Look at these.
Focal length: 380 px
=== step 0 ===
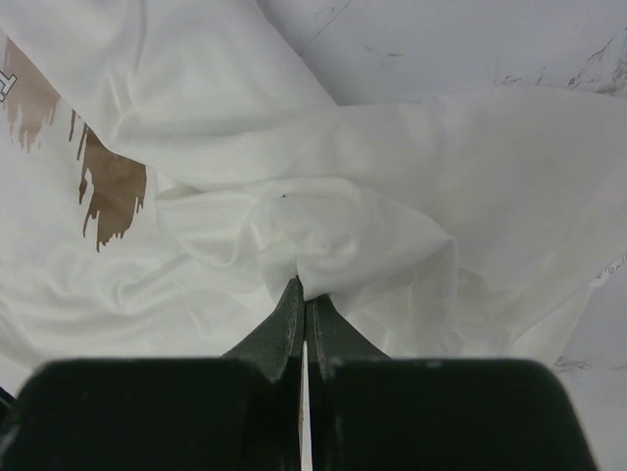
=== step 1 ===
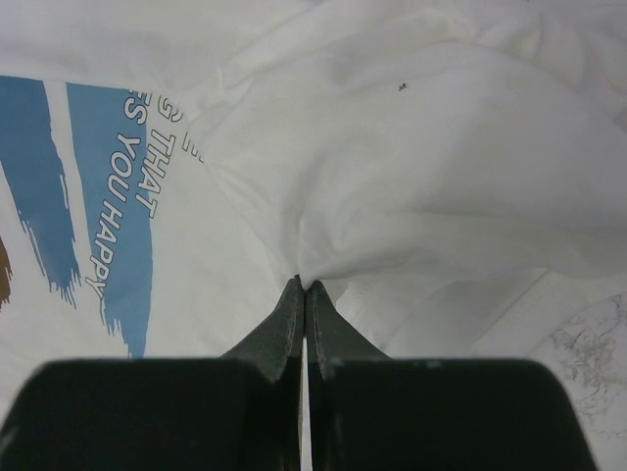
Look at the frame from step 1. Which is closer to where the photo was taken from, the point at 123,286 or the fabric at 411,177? Closer: the fabric at 411,177
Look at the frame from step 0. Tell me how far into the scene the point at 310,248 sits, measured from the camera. Roughly 148 mm from the viewpoint.
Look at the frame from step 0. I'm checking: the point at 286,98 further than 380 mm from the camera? no
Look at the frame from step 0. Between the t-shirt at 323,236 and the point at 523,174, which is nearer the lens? Going with the t-shirt at 323,236.
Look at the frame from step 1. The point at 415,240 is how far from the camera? I'd estimate 160 mm.
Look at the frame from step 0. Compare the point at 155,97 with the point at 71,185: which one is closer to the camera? Looks like the point at 155,97.
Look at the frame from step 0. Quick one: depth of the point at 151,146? About 178 mm.
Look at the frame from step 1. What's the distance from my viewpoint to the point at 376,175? Looks like 157 mm.
